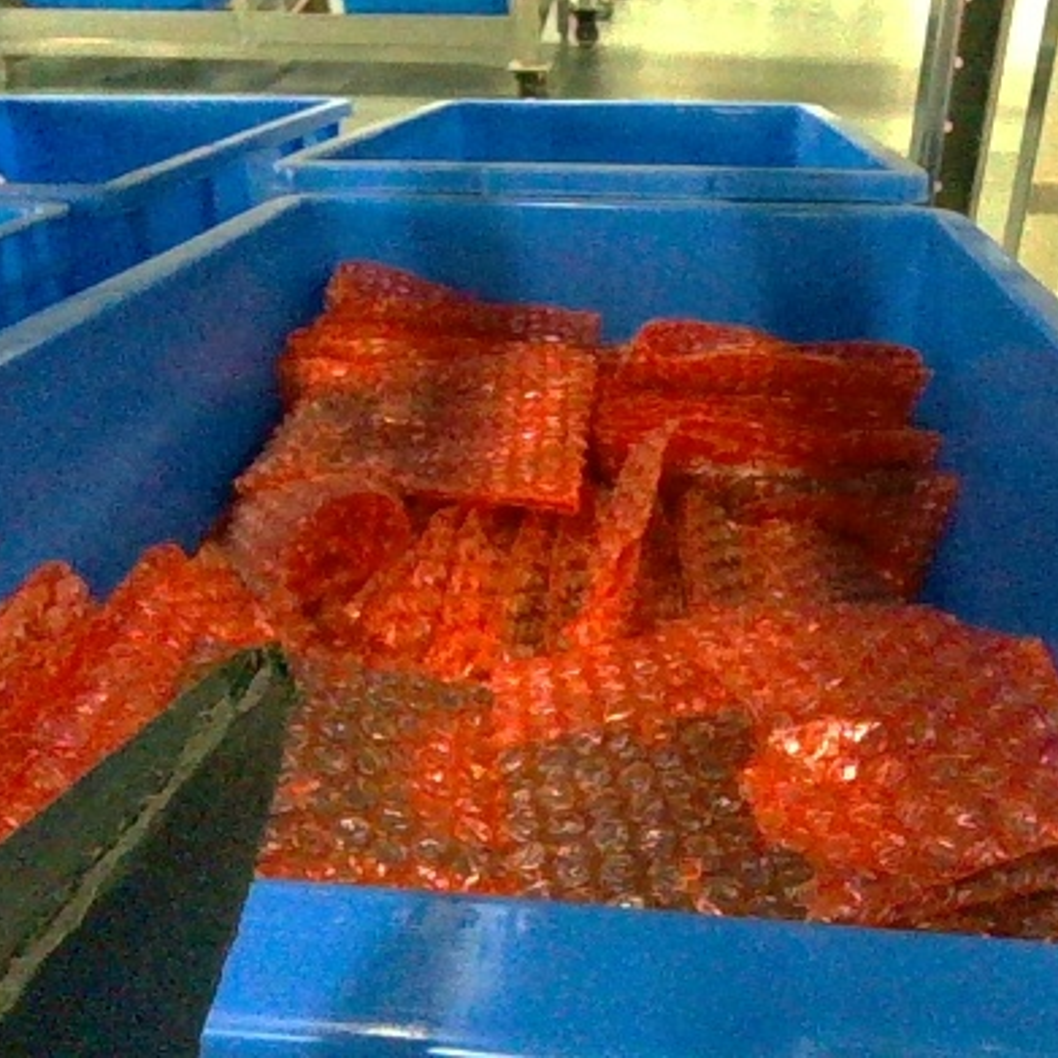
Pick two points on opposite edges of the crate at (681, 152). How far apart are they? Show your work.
True span ≈ 35.3 cm
Opposite edges: (315, 148), (897, 155)
Span in pixels = √((897 − 315)² + (155 − 148)²) = 582 px
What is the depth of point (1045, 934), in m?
0.225
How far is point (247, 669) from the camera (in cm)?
9.3
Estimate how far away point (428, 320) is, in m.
0.528
